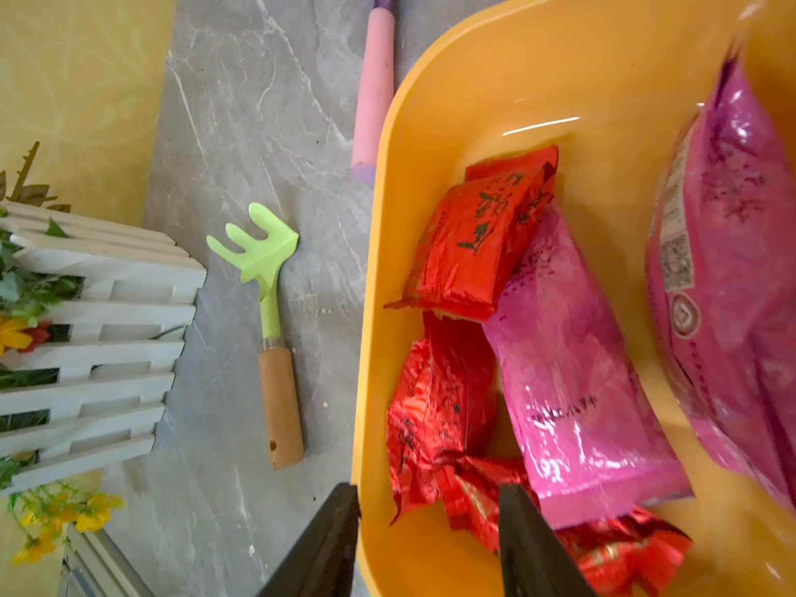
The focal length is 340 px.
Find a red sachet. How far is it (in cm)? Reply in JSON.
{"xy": [480, 229], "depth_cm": 14.4}
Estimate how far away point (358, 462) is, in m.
0.157
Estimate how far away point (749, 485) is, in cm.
13.8
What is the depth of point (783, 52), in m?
0.103
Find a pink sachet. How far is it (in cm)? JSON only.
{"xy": [602, 464], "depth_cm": 12.3}
